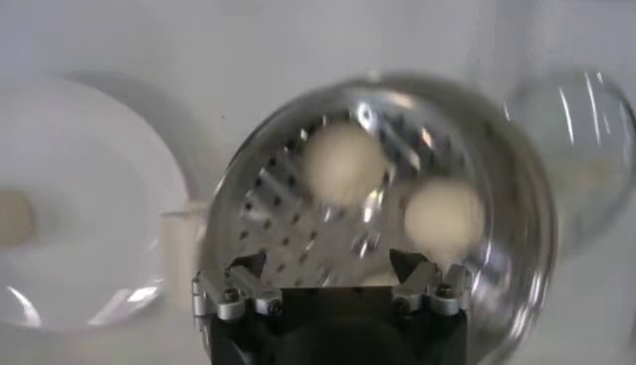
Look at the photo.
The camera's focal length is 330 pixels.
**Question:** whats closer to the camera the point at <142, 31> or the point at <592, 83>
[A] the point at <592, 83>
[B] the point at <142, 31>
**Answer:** [B]

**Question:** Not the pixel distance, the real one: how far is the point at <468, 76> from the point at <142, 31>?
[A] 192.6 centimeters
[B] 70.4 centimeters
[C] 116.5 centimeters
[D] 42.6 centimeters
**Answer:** [D]

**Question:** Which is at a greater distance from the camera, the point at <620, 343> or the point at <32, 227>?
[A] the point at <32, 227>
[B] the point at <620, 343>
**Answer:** [B]

